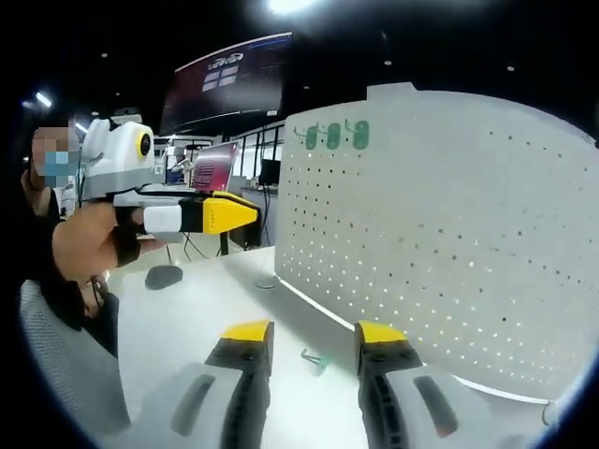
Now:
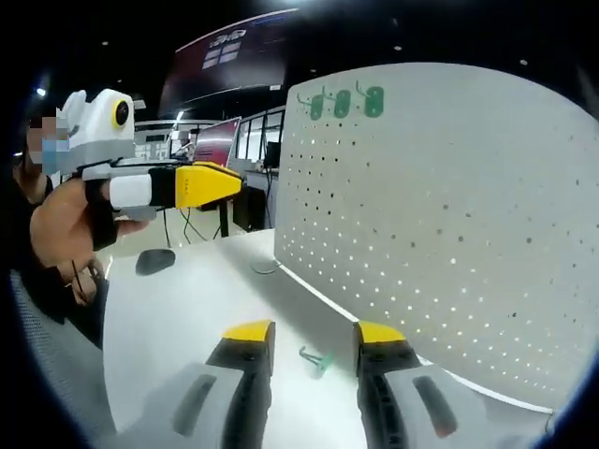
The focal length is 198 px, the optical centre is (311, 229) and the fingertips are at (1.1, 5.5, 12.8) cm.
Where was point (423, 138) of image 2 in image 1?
[404, 167]
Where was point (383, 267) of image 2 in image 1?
[371, 278]
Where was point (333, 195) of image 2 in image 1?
[327, 217]
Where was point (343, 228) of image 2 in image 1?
[336, 246]
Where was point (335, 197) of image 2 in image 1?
[329, 219]
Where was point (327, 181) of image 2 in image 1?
[321, 205]
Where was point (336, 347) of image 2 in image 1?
[334, 350]
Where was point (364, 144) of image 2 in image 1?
[354, 173]
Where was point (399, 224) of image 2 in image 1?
[384, 242]
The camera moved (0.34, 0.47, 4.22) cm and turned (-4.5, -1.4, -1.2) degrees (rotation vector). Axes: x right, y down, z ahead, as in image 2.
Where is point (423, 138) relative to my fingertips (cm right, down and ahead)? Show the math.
Match in image 1: (404, 167)
Lens distortion: too large to triangulate
Depth by eye: about 17.0 cm
Right of the camera: about 11.9 cm
Down from the camera: about -9.7 cm
Offset = (right, down, depth) - fingertips = (11.9, -9.7, 17.0) - (1.1, 5.5, 12.8) = (10.8, -15.2, 4.2) cm
Would the fingertips close on that exact spot? no
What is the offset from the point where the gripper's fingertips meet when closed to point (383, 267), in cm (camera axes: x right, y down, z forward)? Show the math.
Match in image 1: (371, 278)
Lens distortion: small
Without the rotation = (371, 278) rotated by (4.5, 1.4, 1.2) degrees = (374, 263)
Shift in x = 374 - 383 = -9 px, too small to triangulate
Depth by eye: about 23.5 cm
Right of the camera: about 9.0 cm
Down from the camera: about 4.7 cm
Offset = (right, down, depth) - fingertips = (9.0, 4.7, 23.5) - (1.1, 5.5, 12.8) = (7.9, -0.8, 10.7) cm
Would the fingertips close on that exact spot? no
